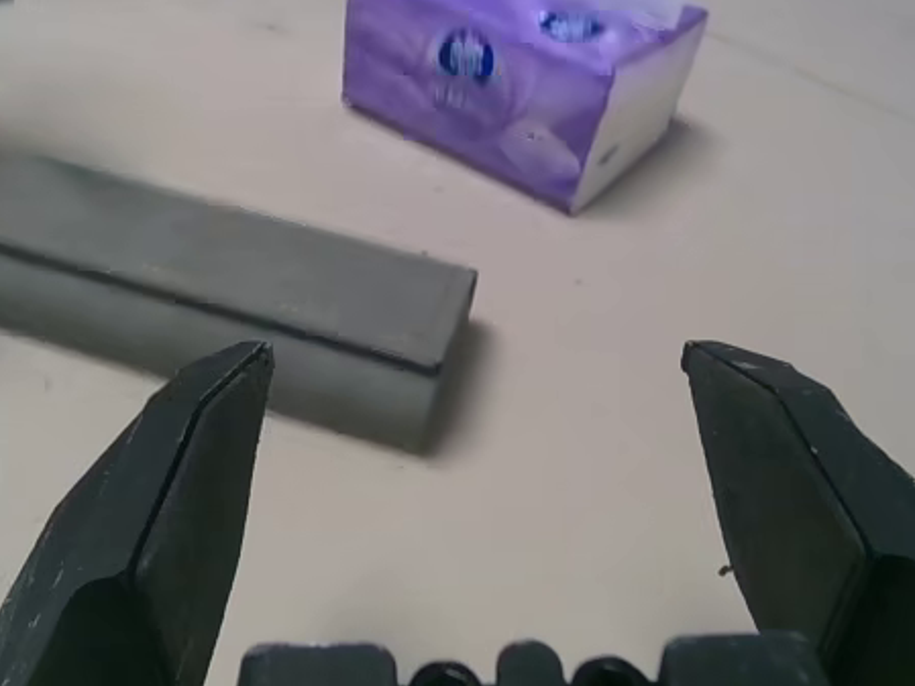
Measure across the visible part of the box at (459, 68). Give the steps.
Real span ≈ 14.2 cm
Edges: (345, 41), (670, 118)
Span in the image = √((670 − 345)² + (118 − 41)²) = 334 px
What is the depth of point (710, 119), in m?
0.391
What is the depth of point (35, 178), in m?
0.249
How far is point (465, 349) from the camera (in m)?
0.250
